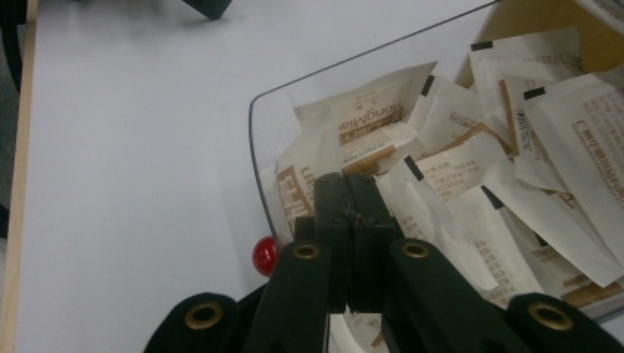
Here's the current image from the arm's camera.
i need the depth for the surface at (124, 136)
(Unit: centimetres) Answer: Approx. 20.3 centimetres
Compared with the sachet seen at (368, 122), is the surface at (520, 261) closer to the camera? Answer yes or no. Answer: Yes
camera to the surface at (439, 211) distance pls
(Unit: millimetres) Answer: Approx. 106 millimetres
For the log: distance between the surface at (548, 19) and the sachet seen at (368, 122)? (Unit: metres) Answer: Approx. 0.091 metres
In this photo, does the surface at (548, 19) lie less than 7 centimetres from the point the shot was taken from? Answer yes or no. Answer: No
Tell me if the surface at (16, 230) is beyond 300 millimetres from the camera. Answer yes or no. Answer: No
